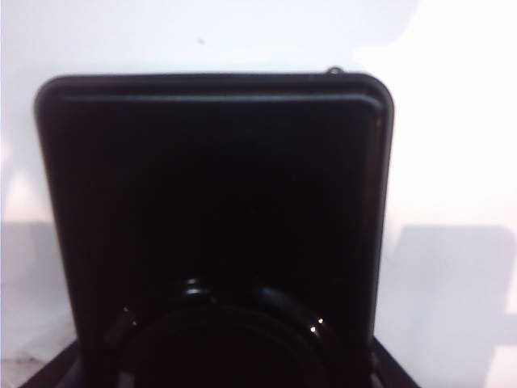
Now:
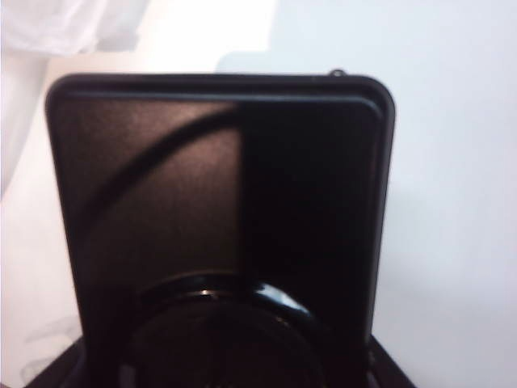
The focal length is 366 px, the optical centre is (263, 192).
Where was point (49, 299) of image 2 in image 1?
out of view
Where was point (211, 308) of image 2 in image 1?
moved
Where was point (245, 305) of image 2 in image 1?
moved
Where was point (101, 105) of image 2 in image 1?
moved
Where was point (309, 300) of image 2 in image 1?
moved
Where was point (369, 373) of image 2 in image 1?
on the gripper
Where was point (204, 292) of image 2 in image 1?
moved
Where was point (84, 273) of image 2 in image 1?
moved
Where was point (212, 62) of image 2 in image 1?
out of view
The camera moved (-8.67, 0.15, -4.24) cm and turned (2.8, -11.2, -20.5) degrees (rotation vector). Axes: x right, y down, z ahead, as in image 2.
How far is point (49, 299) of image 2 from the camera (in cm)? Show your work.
Same point in image 1: out of view, so can't triangulate
Depth ≈ 21.2 cm
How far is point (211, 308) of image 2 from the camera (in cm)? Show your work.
Same point in image 1: it moved, so can't triangulate
Depth ≈ 7.9 cm
